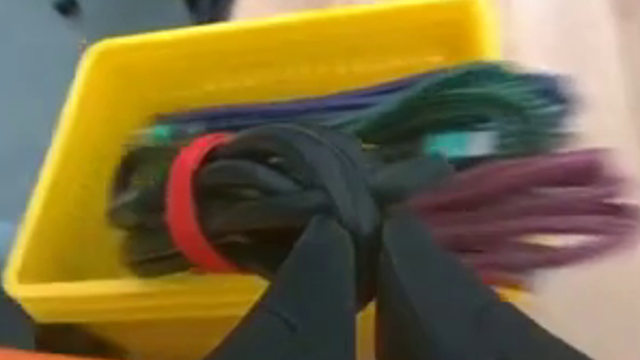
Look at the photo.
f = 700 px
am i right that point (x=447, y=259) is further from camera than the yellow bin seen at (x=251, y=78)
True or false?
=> False
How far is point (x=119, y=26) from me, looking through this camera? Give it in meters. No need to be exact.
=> 1.84 meters
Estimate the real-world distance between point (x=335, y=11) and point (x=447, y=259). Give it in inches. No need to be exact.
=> 7 inches
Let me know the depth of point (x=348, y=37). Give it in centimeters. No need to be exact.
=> 25 centimeters
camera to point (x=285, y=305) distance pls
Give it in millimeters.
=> 74 millimeters
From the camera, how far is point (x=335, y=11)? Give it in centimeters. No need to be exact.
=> 25 centimeters
